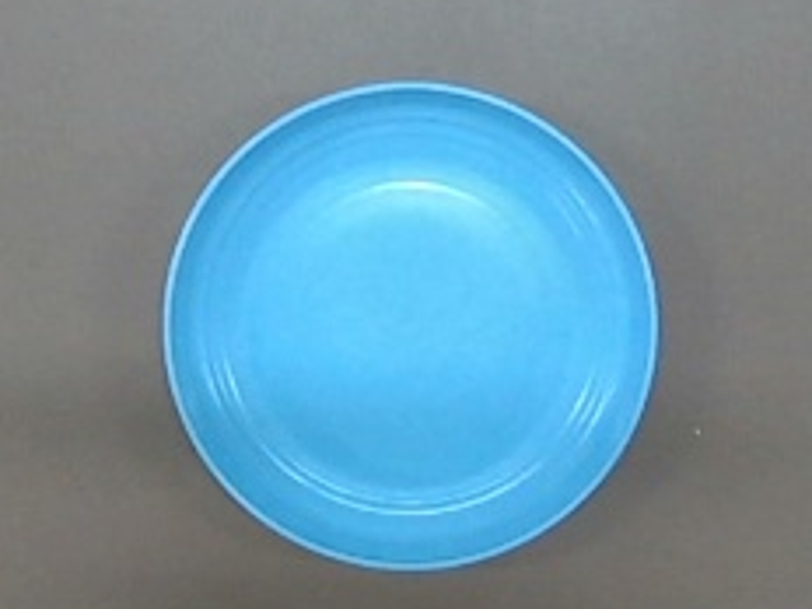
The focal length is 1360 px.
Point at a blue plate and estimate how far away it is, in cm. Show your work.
Position in the image: (407, 327)
Edges: (162, 325), (659, 325)
Span in the image = 659 − 162 = 497 px
Physical span ≈ 19.9 cm
Depth = focal length × physical span ÷ span in the image = 1360 × 19.9 ÷ 497 = 54.5 cm
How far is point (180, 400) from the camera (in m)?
0.549
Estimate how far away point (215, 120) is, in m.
0.554
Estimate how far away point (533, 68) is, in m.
0.545
